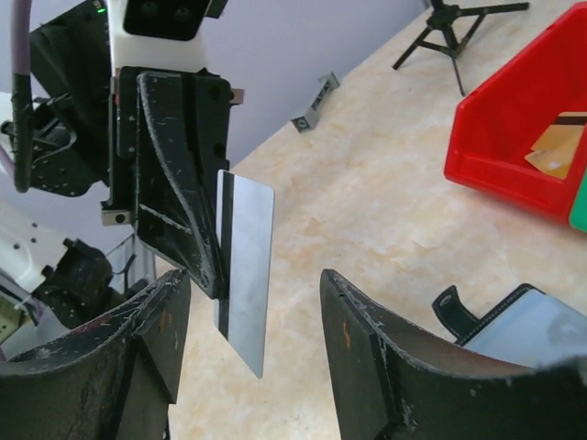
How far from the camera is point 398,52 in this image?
0.701 m

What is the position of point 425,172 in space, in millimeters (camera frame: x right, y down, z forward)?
(143, -52, 445)

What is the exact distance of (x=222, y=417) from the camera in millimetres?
362

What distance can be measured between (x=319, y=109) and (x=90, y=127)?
0.485m

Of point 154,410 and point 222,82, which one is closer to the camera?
point 154,410

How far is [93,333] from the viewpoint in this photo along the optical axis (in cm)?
8.2

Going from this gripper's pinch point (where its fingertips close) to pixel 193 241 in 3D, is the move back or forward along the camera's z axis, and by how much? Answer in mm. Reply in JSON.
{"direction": "forward", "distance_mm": 57}

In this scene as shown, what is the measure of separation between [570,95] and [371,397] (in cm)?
41.9

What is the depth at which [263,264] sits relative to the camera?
0.534 feet

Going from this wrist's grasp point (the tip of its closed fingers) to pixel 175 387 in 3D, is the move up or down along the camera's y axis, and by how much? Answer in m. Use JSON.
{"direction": "down", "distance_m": 0.030}

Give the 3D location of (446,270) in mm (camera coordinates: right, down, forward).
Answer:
(128, 43, 344)

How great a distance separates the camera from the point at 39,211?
0.722m

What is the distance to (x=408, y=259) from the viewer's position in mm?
374

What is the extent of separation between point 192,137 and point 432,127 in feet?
1.191

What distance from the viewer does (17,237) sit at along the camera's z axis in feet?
1.396

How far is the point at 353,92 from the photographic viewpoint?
27.27 inches

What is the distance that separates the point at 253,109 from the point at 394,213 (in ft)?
1.473

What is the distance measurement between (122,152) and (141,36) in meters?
0.064

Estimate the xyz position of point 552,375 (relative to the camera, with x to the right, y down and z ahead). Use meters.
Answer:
(0.023, 0.014, 0.037)

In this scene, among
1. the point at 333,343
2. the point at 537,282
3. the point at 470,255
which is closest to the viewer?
the point at 333,343

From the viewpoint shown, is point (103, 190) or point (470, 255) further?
point (103, 190)

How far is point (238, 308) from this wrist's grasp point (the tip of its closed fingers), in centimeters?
4.5

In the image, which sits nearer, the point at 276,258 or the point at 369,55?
the point at 276,258

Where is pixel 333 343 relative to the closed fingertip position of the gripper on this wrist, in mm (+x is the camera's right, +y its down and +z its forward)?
(27, 16, -26)

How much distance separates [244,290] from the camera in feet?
0.587

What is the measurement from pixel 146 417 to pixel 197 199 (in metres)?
0.130

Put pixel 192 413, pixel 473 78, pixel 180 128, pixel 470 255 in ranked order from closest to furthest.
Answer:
1. pixel 180 128
2. pixel 470 255
3. pixel 192 413
4. pixel 473 78
